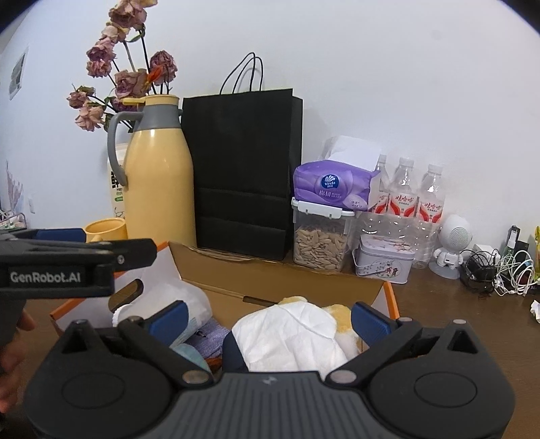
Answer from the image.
The camera is separated from point (295, 52) by 44.0 cm.
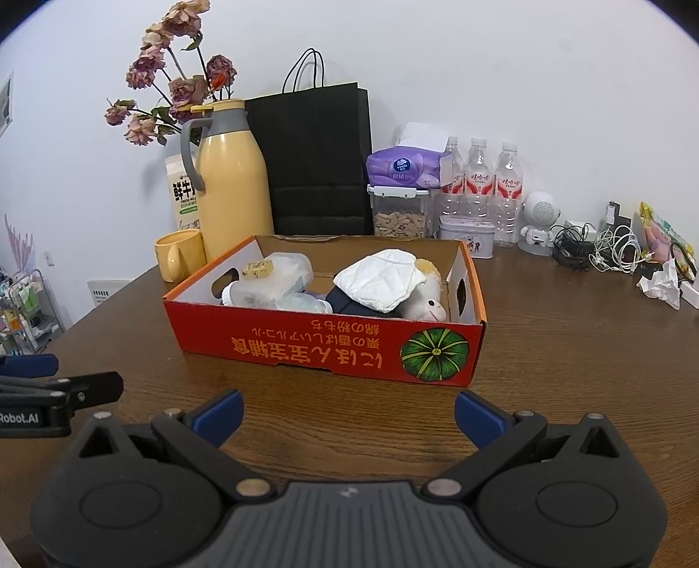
The camera is separated from point (95, 196) by 84.6 cm.
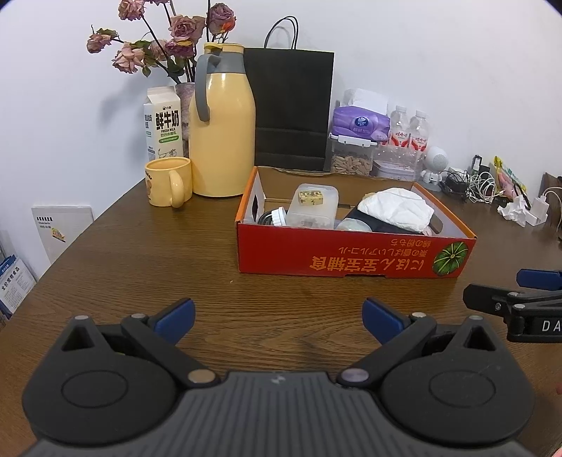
The camera is separated from point (281, 29) by 54.4 cm.
